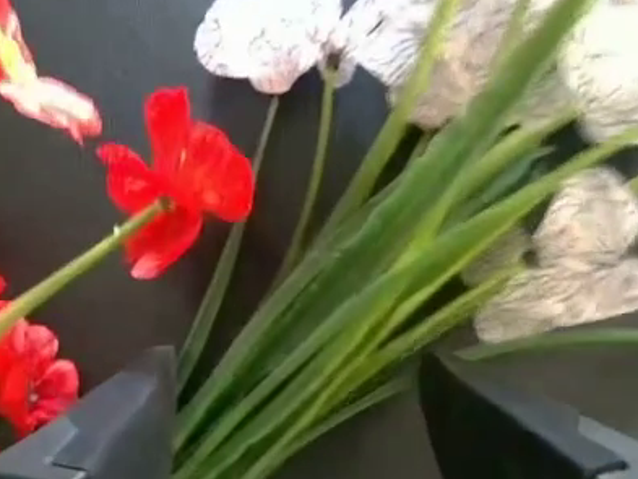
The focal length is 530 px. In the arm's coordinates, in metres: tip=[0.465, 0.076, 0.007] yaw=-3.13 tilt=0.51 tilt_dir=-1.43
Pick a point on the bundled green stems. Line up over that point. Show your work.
Bundled green stems: at (340, 315)
Going straight down, the gripper lands at: (321, 373)
Offset right in the image ≈ 0.003 m
Offset up in the image ≈ 0.010 m
Image right, in the arm's axes = (cos(yaw), sin(yaw)) = (cos(-3.13), sin(-3.13)) = (-1.000, -0.012)
Image up, in the arm's axes = (-sin(yaw), cos(yaw)) = (0.012, -1.000)
Move = offset right × image right + offset up × image up = 0.003 × (-1.000, -0.012) + 0.010 × (0.012, -1.000) = (-0.003, -0.010) m
Target = tip + move = (0.465, 0.076) + (-0.003, -0.010) = (0.462, 0.066) m
Distance to move = √((-0.003)² + (-0.010)²) = 0.010 m
Already lined up (within 0.02 m)? 0.010 < 0.02, so yes
